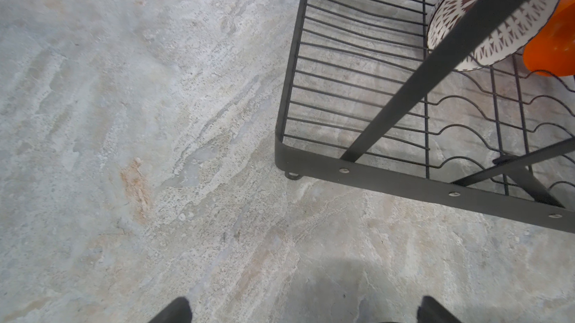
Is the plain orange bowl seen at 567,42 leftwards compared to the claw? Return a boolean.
False
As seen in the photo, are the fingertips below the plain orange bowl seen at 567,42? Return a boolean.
True.
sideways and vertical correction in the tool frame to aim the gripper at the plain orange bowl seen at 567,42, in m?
To center the plain orange bowl seen at 567,42 on the tool axis, the gripper moves 0.32 metres right and 0.09 metres up.
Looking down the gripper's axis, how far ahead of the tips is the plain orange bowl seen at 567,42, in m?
Along the tool axis, the plain orange bowl seen at 567,42 sits beyond the tool tip by 0.26 metres.
